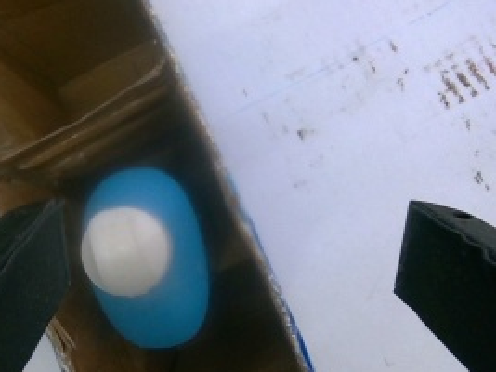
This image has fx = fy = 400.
Please compute the straight-line distance between the box near (64, 95) and the blue-and-white egg-shaped toy near (143, 246).
Answer:
9.6 inches.
Distance of the blue-and-white egg-shaped toy near (143, 246) from the lens?
Answer:
5.6 inches.
